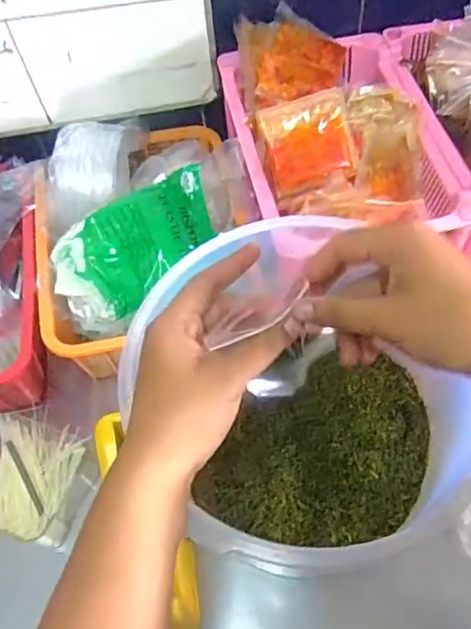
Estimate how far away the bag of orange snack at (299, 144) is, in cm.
54.2
